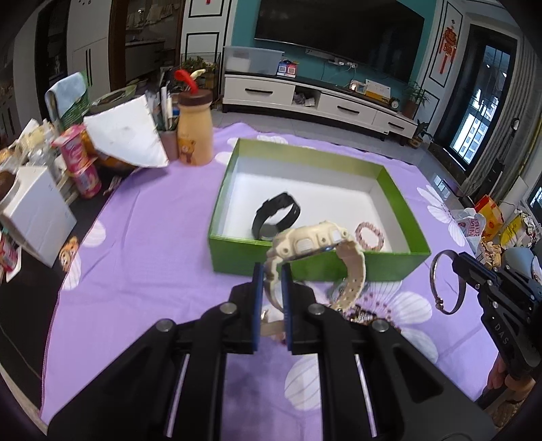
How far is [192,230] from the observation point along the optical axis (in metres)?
0.277

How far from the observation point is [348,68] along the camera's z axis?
1620 millimetres

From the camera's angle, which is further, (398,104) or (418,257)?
(398,104)

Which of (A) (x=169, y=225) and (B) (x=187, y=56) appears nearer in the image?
(A) (x=169, y=225)

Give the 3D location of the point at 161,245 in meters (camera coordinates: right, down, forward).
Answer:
(-0.147, 0.040, 0.250)

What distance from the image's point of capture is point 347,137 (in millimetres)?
1769

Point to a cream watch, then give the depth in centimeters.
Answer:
[312,243], 10.8 centimeters

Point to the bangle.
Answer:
[447,282]

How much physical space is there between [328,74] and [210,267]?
2185 mm

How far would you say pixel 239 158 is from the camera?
1.163 ft

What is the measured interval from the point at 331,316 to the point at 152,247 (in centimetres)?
25.2

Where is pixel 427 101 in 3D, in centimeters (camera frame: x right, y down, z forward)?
(194.4, -140.3, 173.7)

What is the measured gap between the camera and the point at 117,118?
0.306 metres

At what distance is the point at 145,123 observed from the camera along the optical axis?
33.0 cm

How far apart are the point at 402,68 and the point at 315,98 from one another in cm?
115.0

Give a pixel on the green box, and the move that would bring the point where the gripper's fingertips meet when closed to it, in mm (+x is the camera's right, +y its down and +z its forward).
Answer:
(237, 253), offset (-33, 3, 74)

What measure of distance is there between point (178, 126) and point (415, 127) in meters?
2.450

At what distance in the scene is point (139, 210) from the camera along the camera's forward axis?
0.282m

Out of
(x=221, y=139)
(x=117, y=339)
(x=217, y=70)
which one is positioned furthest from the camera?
(x=217, y=70)

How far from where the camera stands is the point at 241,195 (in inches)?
13.24
